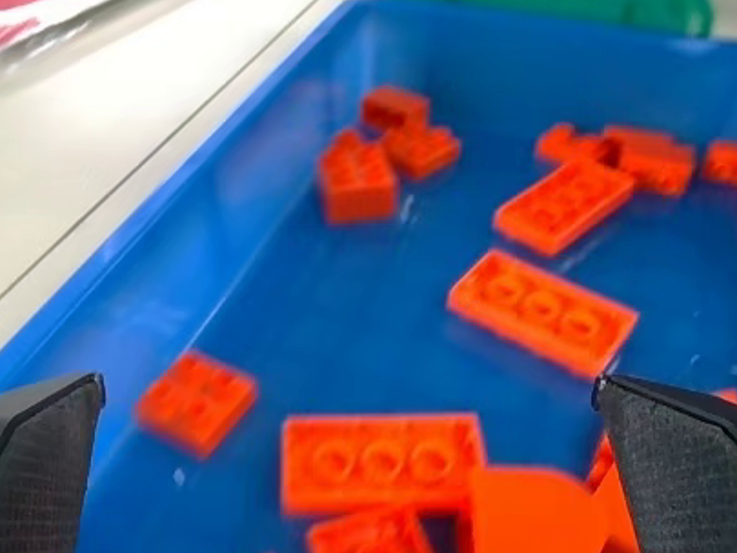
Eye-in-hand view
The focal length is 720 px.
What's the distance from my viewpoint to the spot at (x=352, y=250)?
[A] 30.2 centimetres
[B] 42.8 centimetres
[A] 30.2 centimetres
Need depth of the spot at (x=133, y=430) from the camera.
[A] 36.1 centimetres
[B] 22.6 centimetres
[B] 22.6 centimetres
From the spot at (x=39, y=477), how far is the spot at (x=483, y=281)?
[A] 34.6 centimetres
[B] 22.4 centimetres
[B] 22.4 centimetres
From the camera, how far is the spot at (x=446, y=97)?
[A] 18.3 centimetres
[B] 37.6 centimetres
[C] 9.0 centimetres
[B] 37.6 centimetres
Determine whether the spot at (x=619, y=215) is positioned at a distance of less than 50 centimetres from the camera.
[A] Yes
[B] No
[A] Yes
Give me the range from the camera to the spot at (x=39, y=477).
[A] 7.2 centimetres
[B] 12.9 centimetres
[A] 7.2 centimetres
